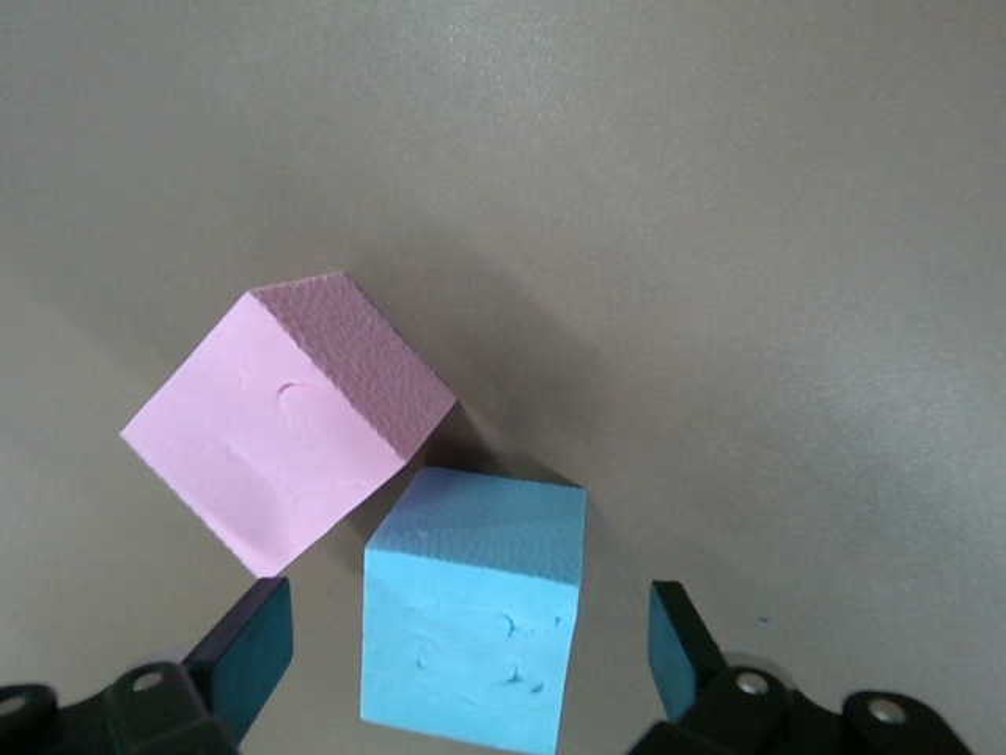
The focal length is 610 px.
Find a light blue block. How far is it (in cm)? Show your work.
Pixel: (473, 562)
Opposite edges: (365, 593), (574, 623)
Size in pixels = sqrt((574 - 365)**2 + (623 - 593)**2) = 211 px
True size ~ 5.8 cm
Distance from the camera = focal length * true size / size in pixels = 610 * 5.8 / 211 = 16.8 cm
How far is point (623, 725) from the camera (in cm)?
24.0
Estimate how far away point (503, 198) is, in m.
0.20
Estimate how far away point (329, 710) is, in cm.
26.0
